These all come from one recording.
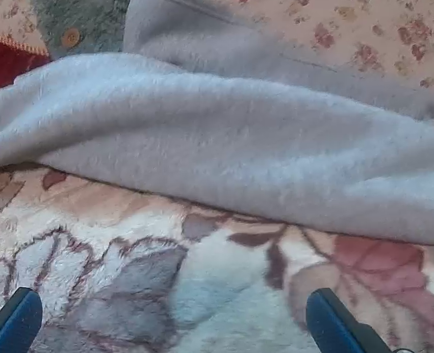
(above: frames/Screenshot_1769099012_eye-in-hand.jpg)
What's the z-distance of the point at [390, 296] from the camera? 179 millimetres.
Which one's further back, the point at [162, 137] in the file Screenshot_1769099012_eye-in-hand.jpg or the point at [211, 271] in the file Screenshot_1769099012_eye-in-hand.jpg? The point at [162, 137] in the file Screenshot_1769099012_eye-in-hand.jpg.
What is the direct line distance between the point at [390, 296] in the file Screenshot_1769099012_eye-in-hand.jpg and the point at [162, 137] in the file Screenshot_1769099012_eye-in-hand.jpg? 198 millimetres.
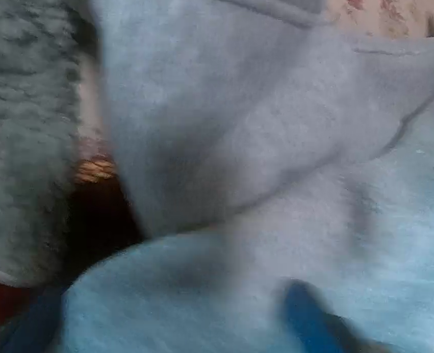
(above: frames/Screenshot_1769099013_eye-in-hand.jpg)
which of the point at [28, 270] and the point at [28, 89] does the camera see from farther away The point at [28, 270].
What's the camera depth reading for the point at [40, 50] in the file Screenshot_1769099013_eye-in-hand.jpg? 118 millimetres.
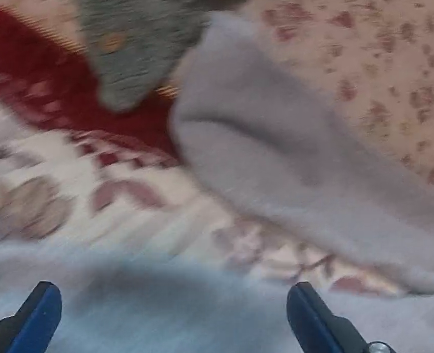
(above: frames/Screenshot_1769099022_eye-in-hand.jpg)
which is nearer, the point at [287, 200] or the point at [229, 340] The point at [229, 340].
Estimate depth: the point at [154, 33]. 349 millimetres.
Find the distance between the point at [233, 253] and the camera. 270 millimetres.
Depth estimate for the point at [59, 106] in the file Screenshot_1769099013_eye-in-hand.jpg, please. 138 millimetres.
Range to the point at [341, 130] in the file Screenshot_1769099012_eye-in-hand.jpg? 221 millimetres.
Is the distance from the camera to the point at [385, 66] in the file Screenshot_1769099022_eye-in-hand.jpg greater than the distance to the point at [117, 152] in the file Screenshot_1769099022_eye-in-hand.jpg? Yes.
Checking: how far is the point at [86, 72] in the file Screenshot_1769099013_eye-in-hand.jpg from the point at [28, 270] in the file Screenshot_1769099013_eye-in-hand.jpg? 112 millimetres.
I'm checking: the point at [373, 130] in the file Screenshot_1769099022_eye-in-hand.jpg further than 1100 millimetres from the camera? No.
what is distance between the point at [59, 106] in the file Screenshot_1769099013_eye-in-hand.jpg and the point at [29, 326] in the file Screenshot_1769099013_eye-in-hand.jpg 109 millimetres.
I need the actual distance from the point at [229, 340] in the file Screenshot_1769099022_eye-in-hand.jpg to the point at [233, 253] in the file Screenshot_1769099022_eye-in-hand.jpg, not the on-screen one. 99 millimetres.
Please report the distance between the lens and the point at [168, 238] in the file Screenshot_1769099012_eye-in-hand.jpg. 196 millimetres.
